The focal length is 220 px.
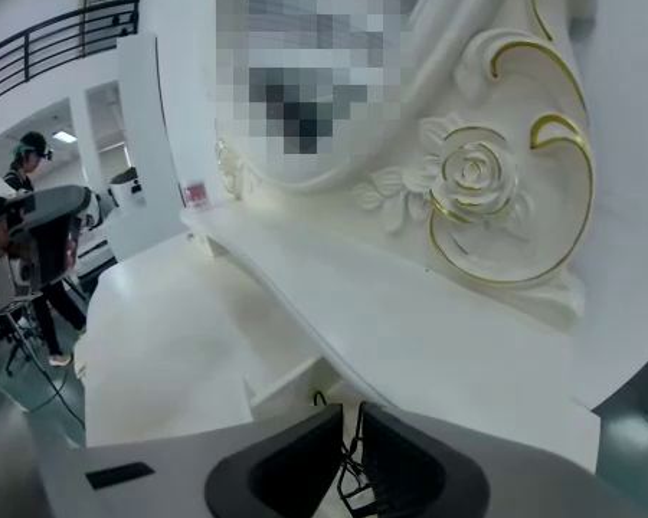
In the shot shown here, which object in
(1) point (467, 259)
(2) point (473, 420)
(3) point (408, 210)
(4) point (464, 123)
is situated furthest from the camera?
(3) point (408, 210)

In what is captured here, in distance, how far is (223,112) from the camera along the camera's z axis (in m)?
0.40

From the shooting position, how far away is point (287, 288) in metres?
0.20

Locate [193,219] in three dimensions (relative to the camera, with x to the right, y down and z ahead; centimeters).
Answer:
(-27.6, -8.9, 44.0)

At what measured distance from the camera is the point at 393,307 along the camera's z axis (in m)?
0.16

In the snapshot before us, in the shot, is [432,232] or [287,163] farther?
[287,163]

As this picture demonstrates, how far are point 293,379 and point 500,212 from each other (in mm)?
187

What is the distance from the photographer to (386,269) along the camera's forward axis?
209mm

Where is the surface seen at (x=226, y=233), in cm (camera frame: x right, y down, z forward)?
(-15.1, -4.1, 33.4)

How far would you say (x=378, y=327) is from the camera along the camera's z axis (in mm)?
146

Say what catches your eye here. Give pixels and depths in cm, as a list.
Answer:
- small drawer (290, 393): 13.6 cm

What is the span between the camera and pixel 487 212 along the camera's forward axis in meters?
0.13

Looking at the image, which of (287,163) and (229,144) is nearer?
(287,163)

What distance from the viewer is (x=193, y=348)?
25.6 centimetres

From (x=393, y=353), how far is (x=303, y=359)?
0.430 feet

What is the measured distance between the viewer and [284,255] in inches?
9.98

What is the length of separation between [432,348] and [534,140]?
15.6 centimetres

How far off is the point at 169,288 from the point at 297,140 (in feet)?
1.17
